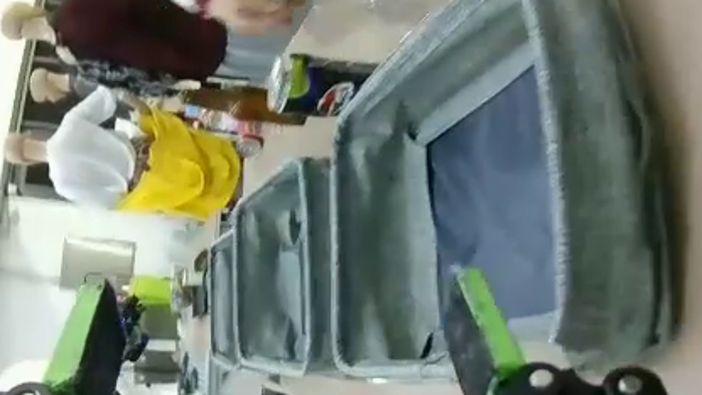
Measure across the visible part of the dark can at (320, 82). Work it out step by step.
True size: about 5.4 cm
Endpoints: (318, 114), (323, 59)
Size in the image = sqrt((323 - 318)^2 + (114 - 59)^2) = 55 px
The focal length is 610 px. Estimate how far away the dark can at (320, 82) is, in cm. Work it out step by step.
Distance from the camera = focal length * true size / size in the image = 610 * 5.4 / 55 = 59.9 cm
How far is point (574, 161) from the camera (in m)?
0.256
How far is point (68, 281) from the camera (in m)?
5.302
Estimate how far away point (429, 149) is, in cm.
51.6
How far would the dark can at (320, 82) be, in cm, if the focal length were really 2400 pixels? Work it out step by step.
Distance from the camera = focal length * true size / size in the image = 2400 * 5.4 / 55 = 235.6 cm
